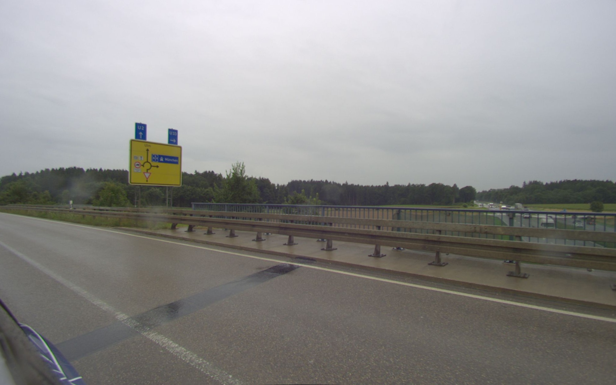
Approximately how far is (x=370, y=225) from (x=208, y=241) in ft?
17.8

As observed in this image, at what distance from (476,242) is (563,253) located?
117cm

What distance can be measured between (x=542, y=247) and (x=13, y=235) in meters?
18.6

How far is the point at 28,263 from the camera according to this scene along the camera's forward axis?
24.8 ft

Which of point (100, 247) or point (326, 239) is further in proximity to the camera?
point (100, 247)

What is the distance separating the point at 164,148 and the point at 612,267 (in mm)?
19291

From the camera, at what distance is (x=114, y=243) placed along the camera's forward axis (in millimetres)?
10949

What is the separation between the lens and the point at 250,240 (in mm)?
9810

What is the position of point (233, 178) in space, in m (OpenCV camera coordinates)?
(-5.36, -0.94, 24.69)

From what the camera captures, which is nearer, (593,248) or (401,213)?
(593,248)

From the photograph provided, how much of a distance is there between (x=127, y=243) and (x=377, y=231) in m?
8.32

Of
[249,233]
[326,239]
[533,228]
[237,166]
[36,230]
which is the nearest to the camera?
[533,228]

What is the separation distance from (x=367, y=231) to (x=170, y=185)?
15.3 m

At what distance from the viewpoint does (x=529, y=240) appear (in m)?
5.13

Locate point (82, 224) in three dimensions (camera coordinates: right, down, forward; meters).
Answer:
(-12.72, 1.83, 18.44)

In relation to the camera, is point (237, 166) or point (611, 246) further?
point (237, 166)

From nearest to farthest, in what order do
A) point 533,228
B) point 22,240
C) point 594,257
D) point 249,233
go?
point 594,257 < point 533,228 < point 249,233 < point 22,240

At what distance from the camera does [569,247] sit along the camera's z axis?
480cm

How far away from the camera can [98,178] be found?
1683 cm

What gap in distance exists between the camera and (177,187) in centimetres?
1947

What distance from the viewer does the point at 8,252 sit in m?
9.22

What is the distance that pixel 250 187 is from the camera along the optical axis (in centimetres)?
2564

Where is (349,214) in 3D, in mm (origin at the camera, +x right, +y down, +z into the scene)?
(1250, 597, 8583)
